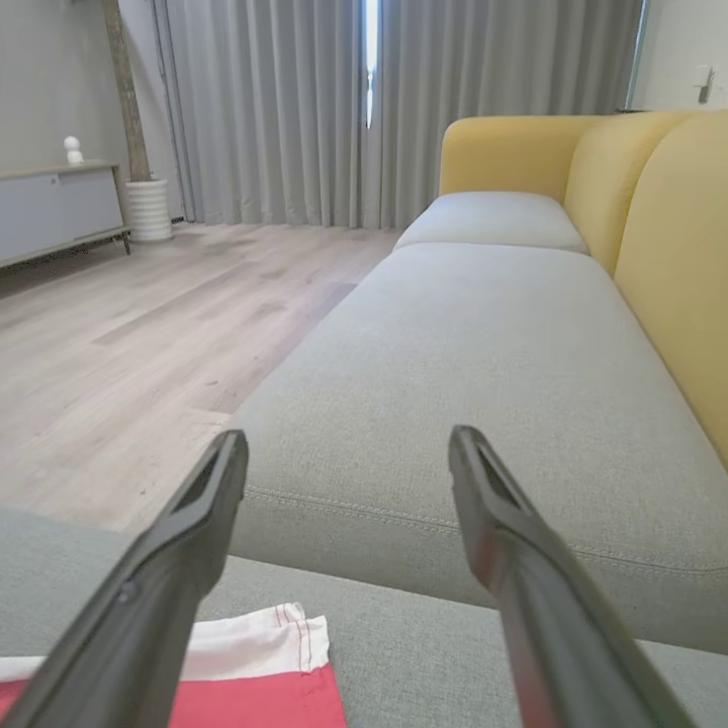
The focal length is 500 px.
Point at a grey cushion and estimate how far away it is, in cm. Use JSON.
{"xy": [486, 337], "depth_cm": 71.1}
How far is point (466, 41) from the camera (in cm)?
276.1
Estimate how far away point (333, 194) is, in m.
3.361
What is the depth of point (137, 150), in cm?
289.7
